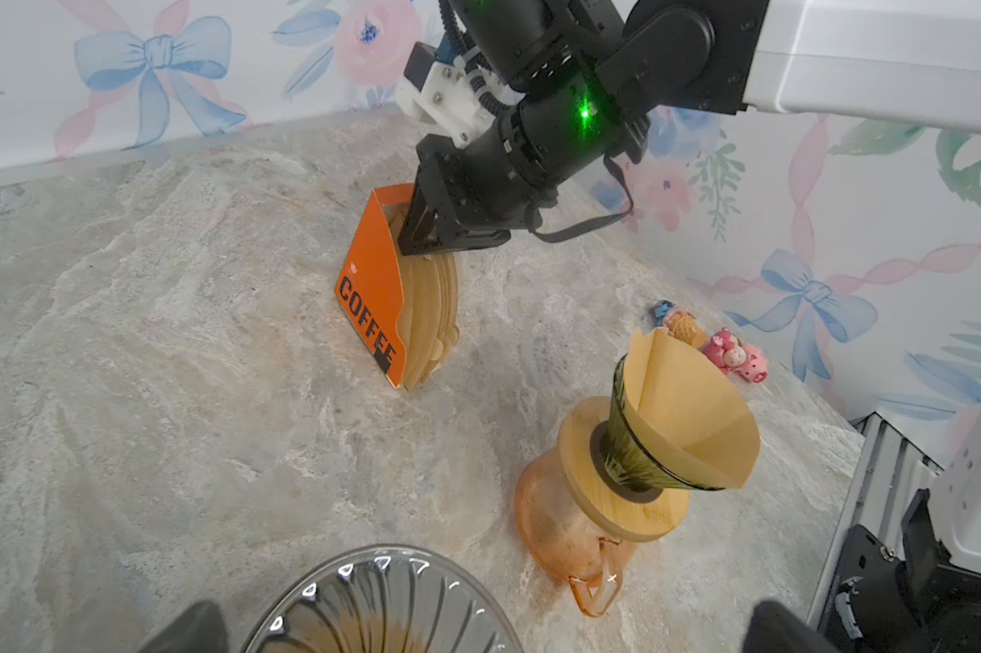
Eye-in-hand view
<question>Along the gripper's pointing direction, would the brown paper coffee filter @ x=684, y=404 lie beyond a 10 cm advance?</question>
<answer>yes</answer>
<question>Sideways move to line up with the brown paper coffee filter @ x=684, y=404, please. Measure in cm. Tell me briefly.</question>
<answer>13.4 cm to the right to line up with the brown paper coffee filter @ x=684, y=404.</answer>
